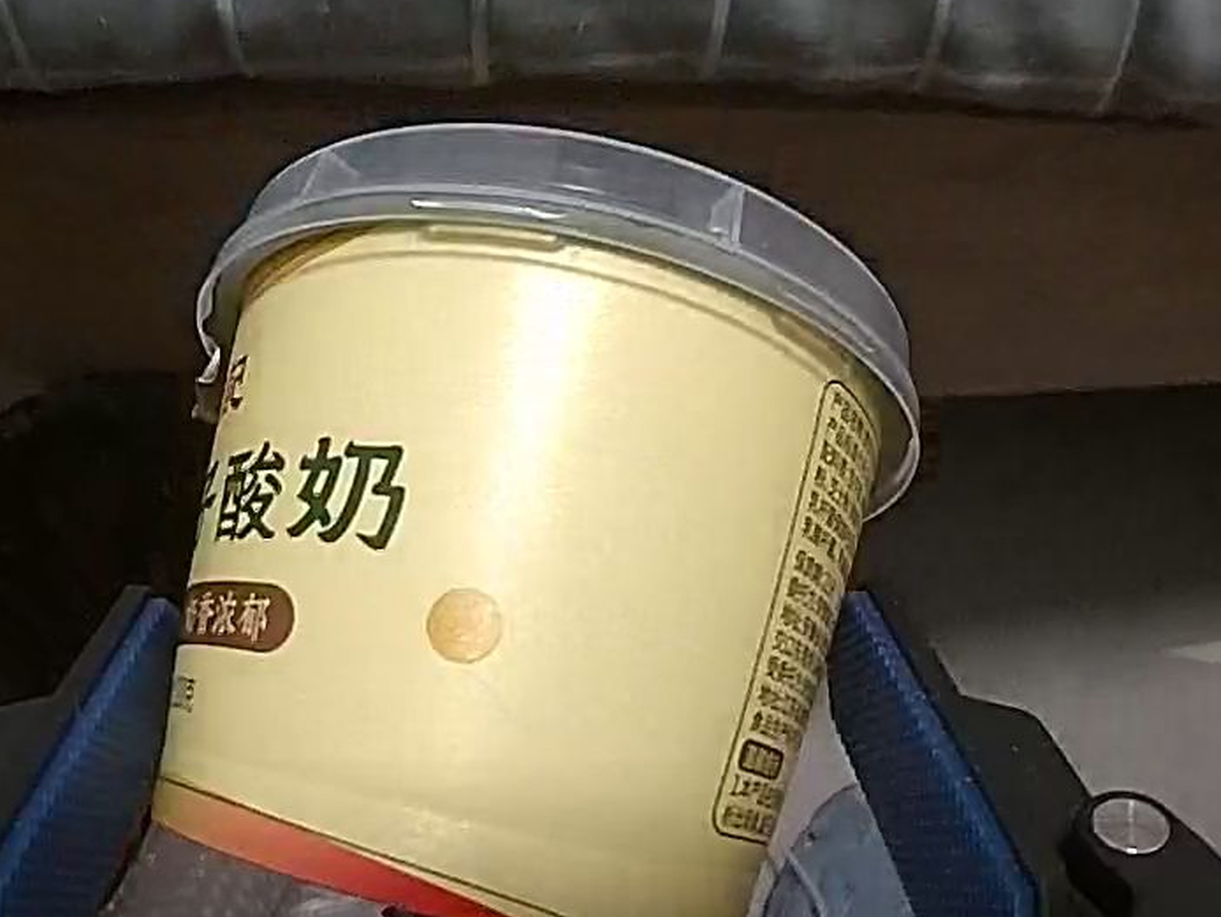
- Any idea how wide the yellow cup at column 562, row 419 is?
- Around 6.2 cm
